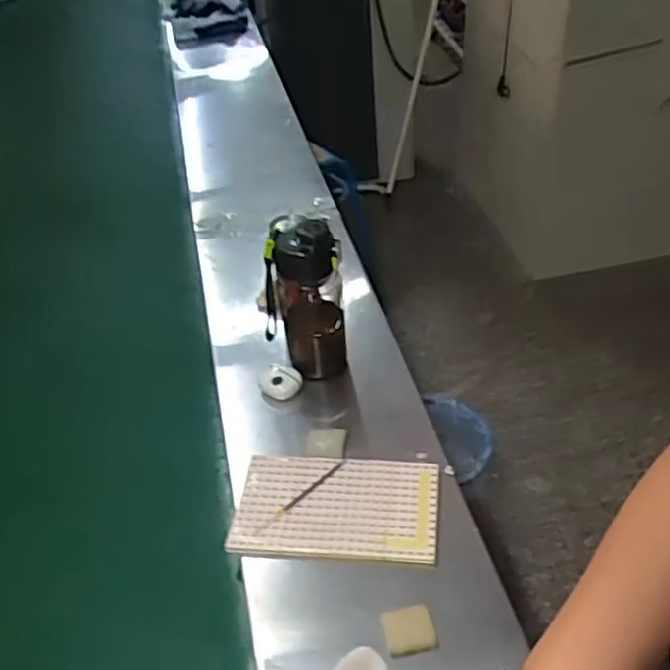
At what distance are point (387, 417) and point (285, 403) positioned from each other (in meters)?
0.127

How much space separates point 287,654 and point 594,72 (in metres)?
1.634

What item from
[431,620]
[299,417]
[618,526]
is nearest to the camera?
[618,526]

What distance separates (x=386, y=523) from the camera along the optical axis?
71.2 centimetres

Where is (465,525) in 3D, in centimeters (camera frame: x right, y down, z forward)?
(13.6, 19.8, 71.0)

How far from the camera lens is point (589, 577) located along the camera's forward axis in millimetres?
360

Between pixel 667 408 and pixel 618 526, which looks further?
pixel 667 408

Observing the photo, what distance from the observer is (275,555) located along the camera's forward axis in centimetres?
70.4

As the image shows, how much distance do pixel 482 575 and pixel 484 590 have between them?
0.056 ft

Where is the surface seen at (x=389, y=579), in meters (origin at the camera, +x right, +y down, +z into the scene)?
(0.053, 0.240, 0.671)

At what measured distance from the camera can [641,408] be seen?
184.8 centimetres

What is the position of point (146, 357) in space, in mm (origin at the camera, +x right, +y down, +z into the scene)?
(-250, 32, 954)

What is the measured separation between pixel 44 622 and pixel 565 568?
107.8cm

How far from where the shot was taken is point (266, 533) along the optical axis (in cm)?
71.9

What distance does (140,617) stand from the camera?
2.540ft

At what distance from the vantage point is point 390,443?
2.757 feet

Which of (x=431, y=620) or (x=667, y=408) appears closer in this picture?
(x=431, y=620)

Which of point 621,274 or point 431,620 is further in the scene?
point 621,274

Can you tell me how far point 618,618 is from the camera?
1.103 ft

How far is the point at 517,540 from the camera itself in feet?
4.982

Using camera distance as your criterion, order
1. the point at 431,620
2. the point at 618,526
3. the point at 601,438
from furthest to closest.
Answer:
the point at 601,438 → the point at 431,620 → the point at 618,526

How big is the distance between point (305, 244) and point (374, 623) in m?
0.404

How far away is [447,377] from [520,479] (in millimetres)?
442
